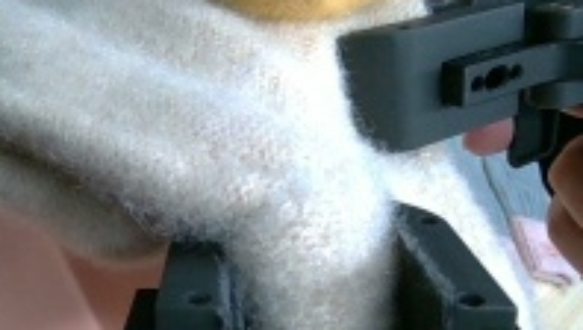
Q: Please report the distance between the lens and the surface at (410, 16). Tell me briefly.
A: In this image, the depth of the surface at (410, 16) is roughly 5.4 inches.
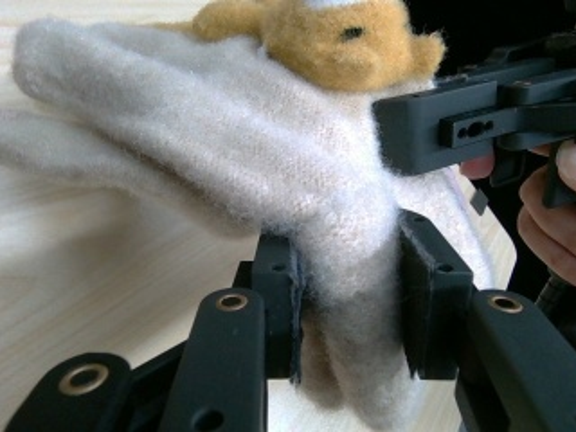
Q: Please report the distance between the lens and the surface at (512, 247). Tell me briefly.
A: In this image, the depth of the surface at (512, 247) is roughly 18.5 inches.
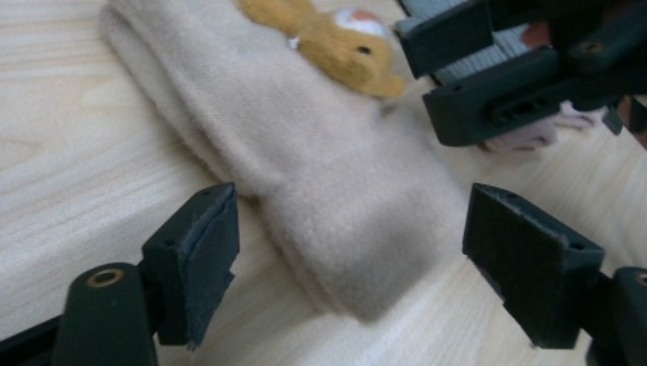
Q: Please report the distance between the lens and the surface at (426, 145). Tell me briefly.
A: In this image, the depth of the surface at (426, 145) is roughly 5.5 inches.
